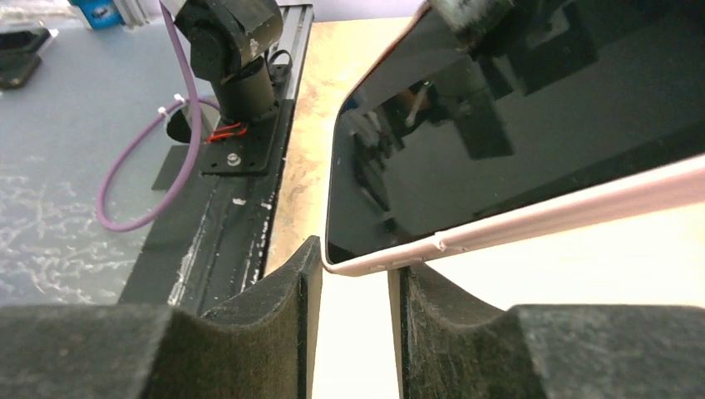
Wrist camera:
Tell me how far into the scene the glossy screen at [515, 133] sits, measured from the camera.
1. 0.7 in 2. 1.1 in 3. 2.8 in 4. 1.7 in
3.

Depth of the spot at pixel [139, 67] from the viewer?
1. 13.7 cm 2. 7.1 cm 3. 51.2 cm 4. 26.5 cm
3.

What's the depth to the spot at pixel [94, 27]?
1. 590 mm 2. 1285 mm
1.

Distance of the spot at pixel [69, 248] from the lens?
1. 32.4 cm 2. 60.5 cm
1.

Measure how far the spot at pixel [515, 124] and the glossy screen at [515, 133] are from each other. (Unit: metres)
0.002 m.

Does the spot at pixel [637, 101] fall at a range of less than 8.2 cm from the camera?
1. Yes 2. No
1.

